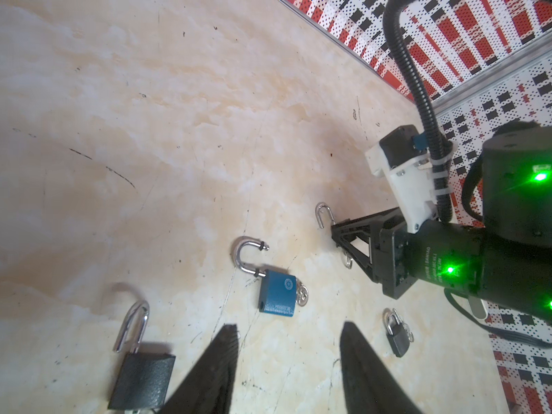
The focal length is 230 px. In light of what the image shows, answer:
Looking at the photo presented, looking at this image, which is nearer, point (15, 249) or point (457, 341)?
point (15, 249)

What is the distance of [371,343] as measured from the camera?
297mm

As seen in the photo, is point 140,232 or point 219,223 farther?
point 219,223

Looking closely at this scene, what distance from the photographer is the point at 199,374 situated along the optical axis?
0.226ft

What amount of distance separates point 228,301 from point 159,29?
26.6cm

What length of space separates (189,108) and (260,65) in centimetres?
13.4

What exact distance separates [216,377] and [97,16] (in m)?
0.291

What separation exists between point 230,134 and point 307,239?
0.145 m

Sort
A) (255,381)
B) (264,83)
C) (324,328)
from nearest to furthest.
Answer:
(255,381) → (324,328) → (264,83)

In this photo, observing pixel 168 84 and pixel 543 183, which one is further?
pixel 168 84

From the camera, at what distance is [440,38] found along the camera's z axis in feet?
1.694

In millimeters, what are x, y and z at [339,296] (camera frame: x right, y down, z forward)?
(80, 104, 288)

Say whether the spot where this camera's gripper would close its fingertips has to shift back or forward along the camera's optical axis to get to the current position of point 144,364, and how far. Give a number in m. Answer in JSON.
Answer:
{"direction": "forward", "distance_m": 0.066}

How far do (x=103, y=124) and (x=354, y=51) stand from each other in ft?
1.786

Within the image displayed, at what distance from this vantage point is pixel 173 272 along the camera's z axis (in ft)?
0.642

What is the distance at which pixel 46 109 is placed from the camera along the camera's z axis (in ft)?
0.588

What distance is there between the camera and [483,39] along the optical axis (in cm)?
51.6

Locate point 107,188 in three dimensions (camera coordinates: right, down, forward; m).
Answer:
(-0.129, -0.013, 0.187)

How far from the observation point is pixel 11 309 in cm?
14.5

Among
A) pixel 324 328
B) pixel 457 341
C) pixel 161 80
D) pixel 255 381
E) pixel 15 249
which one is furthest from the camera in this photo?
pixel 457 341

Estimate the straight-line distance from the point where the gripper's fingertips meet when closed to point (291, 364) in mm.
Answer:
165

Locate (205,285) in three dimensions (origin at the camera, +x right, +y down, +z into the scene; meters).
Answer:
(-0.060, 0.064, 0.206)

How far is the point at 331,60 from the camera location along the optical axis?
42.9cm

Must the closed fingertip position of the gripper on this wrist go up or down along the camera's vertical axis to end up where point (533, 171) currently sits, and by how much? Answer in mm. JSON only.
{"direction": "up", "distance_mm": 70}

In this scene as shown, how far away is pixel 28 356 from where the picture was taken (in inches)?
5.67

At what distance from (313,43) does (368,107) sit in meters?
0.158

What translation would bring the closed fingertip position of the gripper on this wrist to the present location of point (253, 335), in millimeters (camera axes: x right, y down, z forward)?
(-24, 61, 123)
